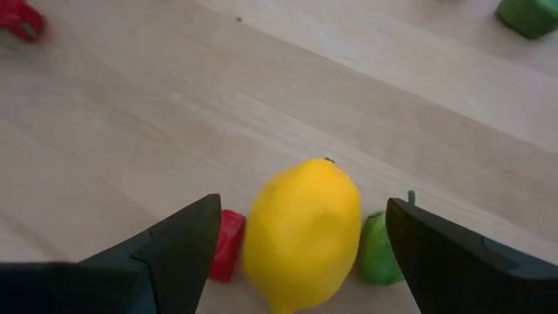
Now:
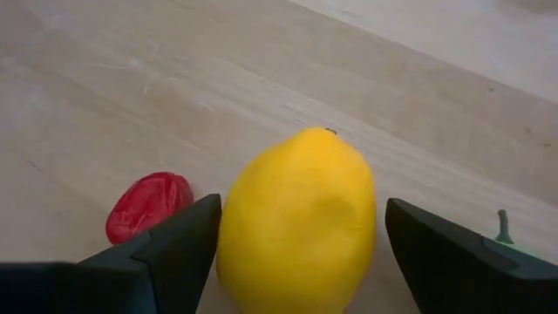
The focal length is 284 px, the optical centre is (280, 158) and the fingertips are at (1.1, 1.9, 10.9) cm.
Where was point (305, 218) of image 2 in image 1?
[308, 228]
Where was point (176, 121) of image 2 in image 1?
[207, 144]
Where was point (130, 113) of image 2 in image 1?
[170, 137]
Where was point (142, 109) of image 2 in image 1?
[179, 134]
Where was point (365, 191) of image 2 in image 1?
[353, 208]
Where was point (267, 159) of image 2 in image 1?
[281, 183]
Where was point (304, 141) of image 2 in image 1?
[309, 170]
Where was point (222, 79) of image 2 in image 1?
[244, 111]
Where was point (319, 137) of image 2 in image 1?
[320, 166]
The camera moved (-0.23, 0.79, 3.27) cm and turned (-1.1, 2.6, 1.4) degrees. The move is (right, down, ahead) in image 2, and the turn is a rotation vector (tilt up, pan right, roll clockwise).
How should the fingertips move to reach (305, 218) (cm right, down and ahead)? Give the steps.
In image 1: (308, 228)
Lens distortion: small, but the parallax is too slight for a reliable depth
Estimated depth: about 8.2 cm
Right of the camera = (x - centre x) * depth / focal length = (305 - 280) * 8.2 / 284 = 0.7 cm
Down from the camera = (y - centre y) * depth / focal length = (218 - 158) * 8.2 / 284 = 1.7 cm
Offset = (right, down, depth) - fingertips = (0.7, 1.7, 8.2) - (1.1, 1.9, 10.9) = (-0.4, -0.2, -2.7) cm
Between the fingers? maybe
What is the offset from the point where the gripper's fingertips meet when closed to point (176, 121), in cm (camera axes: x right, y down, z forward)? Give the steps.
In image 1: (207, 144)
Lens distortion: small
With the camera's turn undone = (207, 144) rotated by (1.1, -2.6, -1.4) degrees = (193, 140)
Parallax in y = 140 - 121 = 19 px
Pixels from centre = 140 - 158 = -18 px
Depth = (focal length * move down - pixels from centre * move ahead) / parallax = (284 * 0.79 - (-18) * 3.27) / 19 = (224.36 - (-58.86)) / 19 = 283.22 / 19 = 14.9 cm
Right of the camera = (x - centre x) * depth / focal length = (176 - 280) * 14.9 / 284 = -5.5 cm
Down from the camera = (y - centre y) * depth / focal length = (121 - 158) * 14.9 / 284 = -1.9 cm
Offset = (right, down, depth) - fingertips = (-5.5, -1.9, 14.9) - (1.1, 1.9, 10.9) = (-6.6, -3.8, 4.0) cm
Between the fingers? no
